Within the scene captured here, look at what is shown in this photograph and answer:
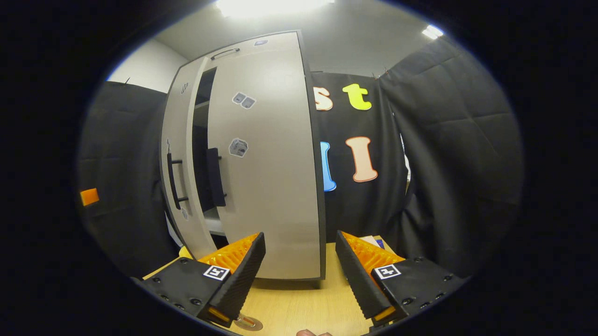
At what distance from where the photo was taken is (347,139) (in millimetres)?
863

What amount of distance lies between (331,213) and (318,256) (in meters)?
0.52

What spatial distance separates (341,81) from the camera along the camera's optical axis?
0.89 metres

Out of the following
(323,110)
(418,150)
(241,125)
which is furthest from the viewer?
(323,110)

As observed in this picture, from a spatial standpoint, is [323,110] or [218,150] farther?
[323,110]

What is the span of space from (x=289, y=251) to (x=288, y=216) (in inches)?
4.81

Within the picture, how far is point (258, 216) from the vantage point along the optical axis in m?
0.32

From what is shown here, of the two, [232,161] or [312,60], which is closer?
[232,161]

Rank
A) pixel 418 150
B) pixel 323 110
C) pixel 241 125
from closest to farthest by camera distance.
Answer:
pixel 241 125 < pixel 418 150 < pixel 323 110

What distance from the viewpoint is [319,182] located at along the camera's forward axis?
320 millimetres

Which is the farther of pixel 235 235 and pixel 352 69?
pixel 352 69

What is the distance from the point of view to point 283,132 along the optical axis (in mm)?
303

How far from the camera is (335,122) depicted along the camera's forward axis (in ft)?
2.84

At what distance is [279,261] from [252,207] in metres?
0.20

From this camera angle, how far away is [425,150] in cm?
58.5

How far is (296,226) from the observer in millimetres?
329

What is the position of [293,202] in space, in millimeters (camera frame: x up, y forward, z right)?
(-79, 322, -15)

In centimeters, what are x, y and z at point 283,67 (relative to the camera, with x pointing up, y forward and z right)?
(29.2, 28.3, -4.1)

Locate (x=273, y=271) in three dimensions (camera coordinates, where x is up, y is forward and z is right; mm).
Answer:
(-351, 349, -84)

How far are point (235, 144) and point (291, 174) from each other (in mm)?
147

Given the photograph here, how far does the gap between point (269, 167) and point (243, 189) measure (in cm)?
8.4

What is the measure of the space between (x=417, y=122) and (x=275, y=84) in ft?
2.59

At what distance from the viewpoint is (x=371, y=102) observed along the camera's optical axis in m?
0.88
